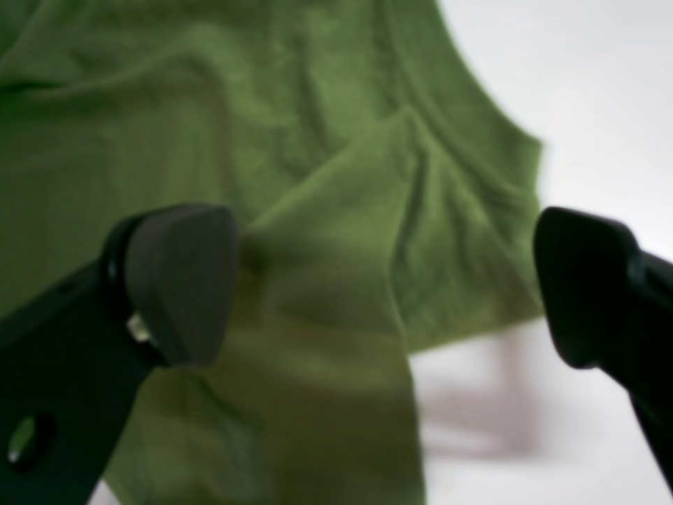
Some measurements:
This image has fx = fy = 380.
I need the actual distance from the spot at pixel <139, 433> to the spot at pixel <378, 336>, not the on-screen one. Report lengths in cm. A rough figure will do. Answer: 15 cm
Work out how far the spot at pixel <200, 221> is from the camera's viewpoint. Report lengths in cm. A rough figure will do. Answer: 8 cm
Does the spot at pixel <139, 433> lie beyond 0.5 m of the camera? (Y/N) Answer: N
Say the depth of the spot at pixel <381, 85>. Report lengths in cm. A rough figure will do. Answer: 18 cm
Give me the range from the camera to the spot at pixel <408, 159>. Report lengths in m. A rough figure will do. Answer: 0.17 m
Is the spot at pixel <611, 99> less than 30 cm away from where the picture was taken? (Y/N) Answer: Y
